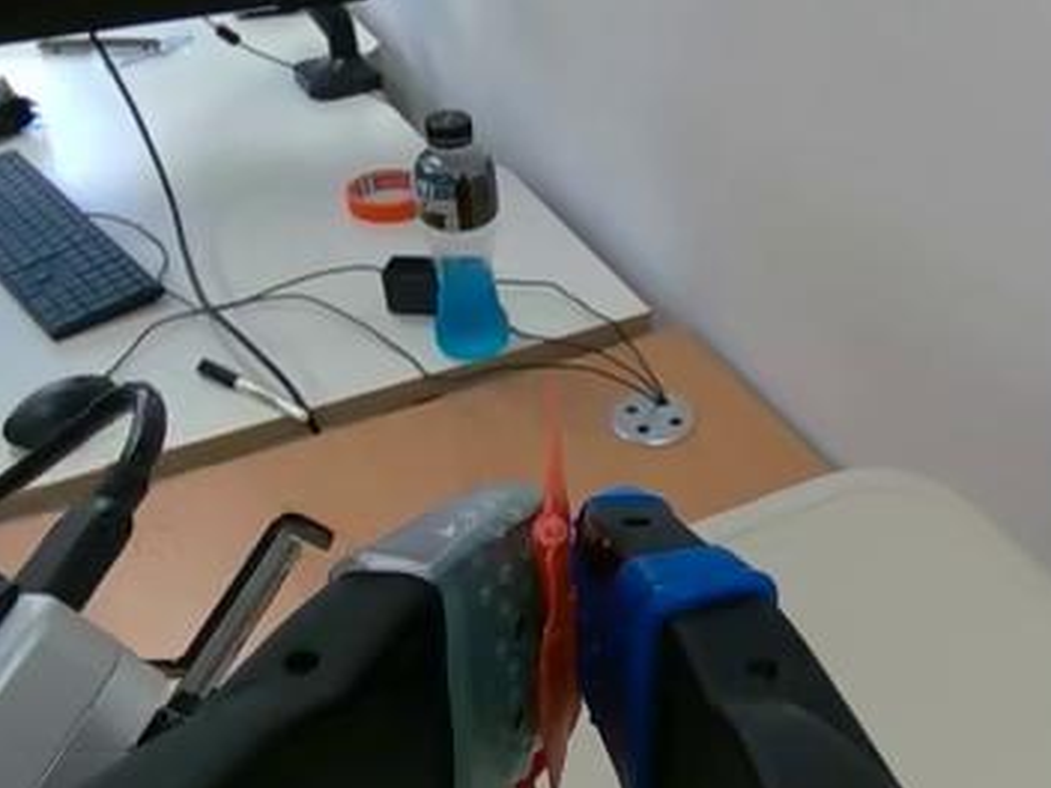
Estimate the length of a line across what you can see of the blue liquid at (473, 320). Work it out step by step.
Real span ≈ 9.4 cm
Edges: (473, 258), (473, 359)
Span in pixels = 359 − 258 = 101 px
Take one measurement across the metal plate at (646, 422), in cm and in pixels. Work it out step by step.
Real span ≈ 7.1 cm
Edges: (613, 420), (694, 420)
Span in pixels = 694 − 613 = 81 px
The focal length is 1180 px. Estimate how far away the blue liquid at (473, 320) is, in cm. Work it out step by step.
Distance from the camera = focal length × real span ÷ span in pixels = 1180 × 9.4 ÷ 101 = 109.8 cm
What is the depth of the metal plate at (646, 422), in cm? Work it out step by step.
Distance from the camera = focal length × real span ÷ span in pixels = 1180 × 7.1 ÷ 81 = 103.4 cm
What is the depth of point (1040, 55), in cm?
66.2
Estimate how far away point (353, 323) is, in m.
1.13
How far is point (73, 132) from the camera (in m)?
1.43
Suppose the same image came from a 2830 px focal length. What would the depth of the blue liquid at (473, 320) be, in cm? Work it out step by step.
Distance from the camera = focal length × real span ÷ span in pixels = 2830 × 9.4 ÷ 101 = 263.4 cm
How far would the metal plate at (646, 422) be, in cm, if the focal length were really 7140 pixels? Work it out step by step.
Distance from the camera = focal length × real span ÷ span in pixels = 7140 × 7.1 ÷ 81 = 625.9 cm
